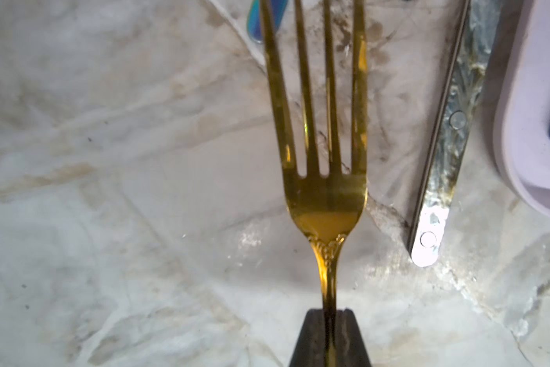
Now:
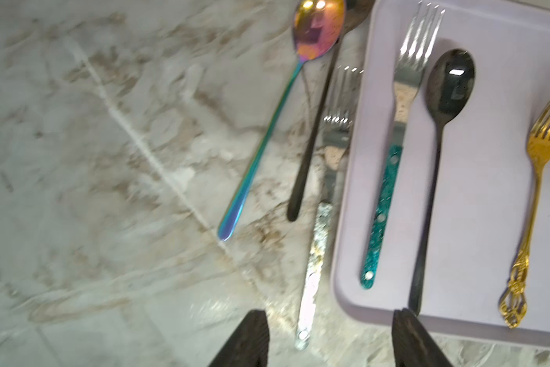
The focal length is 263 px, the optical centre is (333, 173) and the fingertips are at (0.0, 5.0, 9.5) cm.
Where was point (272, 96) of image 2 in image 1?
out of view
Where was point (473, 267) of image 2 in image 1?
out of view
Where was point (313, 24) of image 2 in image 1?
out of view
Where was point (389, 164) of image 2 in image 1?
out of view
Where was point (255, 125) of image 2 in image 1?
out of view
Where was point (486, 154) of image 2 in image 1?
out of view
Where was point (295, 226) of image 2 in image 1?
[415, 11]
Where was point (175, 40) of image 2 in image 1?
out of view
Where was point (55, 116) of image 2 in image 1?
out of view
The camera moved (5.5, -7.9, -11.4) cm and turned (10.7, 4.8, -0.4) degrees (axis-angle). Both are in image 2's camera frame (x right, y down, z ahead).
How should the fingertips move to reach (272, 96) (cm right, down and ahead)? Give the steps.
Match in image 1: out of view, so can't triangulate
Estimated depth ≈ 22.2 cm
Right of the camera ≈ -5.2 cm
Down from the camera ≈ -6.1 cm
From the fingertips = (right, down, depth) − fingertips = (-5.2, -6.1, 22.2) − (0.0, 5.0, 9.5) = (-5.2, -11.1, 12.7) cm
Would closing now pinch that exact spot? no
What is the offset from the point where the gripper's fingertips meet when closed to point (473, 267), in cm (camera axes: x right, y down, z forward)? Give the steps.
Match in image 1: out of view, so can't triangulate
Estimated depth ≈ 23.7 cm
Right of the camera ≈ 12.6 cm
Down from the camera ≈ 7.9 cm
From the fingertips = (right, down, depth) − fingertips = (12.6, 7.9, 23.7) − (0.0, 5.0, 9.5) = (12.6, 2.9, 14.2) cm
Would closing now pinch that exact spot? no
